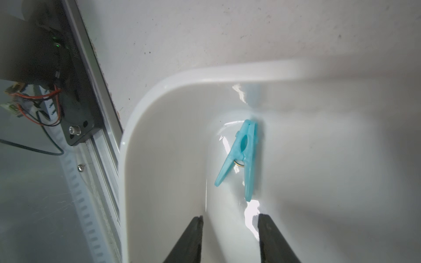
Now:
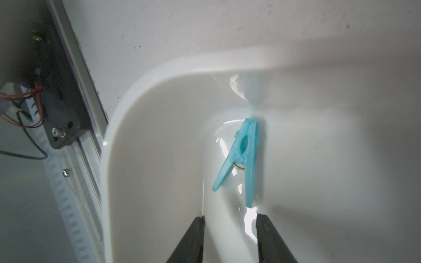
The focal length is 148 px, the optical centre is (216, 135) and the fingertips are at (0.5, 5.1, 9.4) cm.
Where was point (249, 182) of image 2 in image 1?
[248, 178]
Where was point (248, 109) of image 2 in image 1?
[248, 111]
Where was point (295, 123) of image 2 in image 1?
[292, 124]
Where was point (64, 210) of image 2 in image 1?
[78, 203]
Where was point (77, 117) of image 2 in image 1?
[92, 117]
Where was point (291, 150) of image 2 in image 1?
[287, 149]
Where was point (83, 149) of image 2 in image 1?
[96, 146]
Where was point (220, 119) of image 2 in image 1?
[222, 120]
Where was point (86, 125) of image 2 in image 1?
[99, 124]
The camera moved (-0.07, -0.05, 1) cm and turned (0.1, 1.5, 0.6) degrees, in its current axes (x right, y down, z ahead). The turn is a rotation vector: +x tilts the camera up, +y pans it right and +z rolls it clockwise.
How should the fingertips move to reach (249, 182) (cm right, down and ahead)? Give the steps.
Same point in image 1: (248, 178)
Lens distortion: small
Without the rotation = (248, 178) rotated by (-0.1, -1.5, -0.6) degrees = (244, 178)
Disparity in x = 244 − 249 = -5 px, too small to triangulate
Estimated depth ≈ 10.2 cm
Right of the camera ≈ 2.3 cm
Down from the camera ≈ 3.0 cm
Offset = (right, down, depth) − fingertips = (2.3, 3.0, 10.2) − (0.5, 5.1, 9.4) = (1.8, -2.1, 0.8) cm
Would closing now pinch that exact spot? no
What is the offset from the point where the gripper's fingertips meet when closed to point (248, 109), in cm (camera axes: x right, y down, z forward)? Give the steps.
Same point in image 1: (248, 111)
Lens distortion: small
Without the rotation = (248, 111) rotated by (-0.1, -1.5, -0.6) degrees = (244, 111)
Disparity in x = 244 − 248 = -4 px, too small to triangulate
Estimated depth ≈ 10.0 cm
Right of the camera ≈ 2.2 cm
Down from the camera ≈ -1.6 cm
Offset = (right, down, depth) − fingertips = (2.2, -1.6, 10.0) − (0.5, 5.1, 9.4) = (1.7, -6.7, 0.6) cm
Would closing now pinch that exact spot? no
